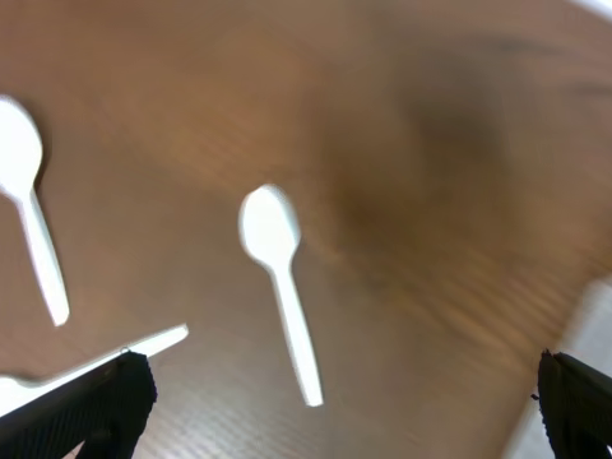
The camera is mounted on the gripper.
In the real scene, point (69, 97) and point (239, 46) are separated by 14.1 centimeters, point to point.
Between point (367, 420) and point (562, 89), the object deeper in the scene is point (562, 89).
The camera sees point (492, 332) at a depth of 30.7 centimeters.
Going straight from point (596, 120) to point (367, 420) covers 32.2 centimeters.
The distance separating point (319, 310) and point (562, 89) is roughly 29.3 centimeters.
Point (69, 97) has a depth from the camera of 34.5 centimeters.
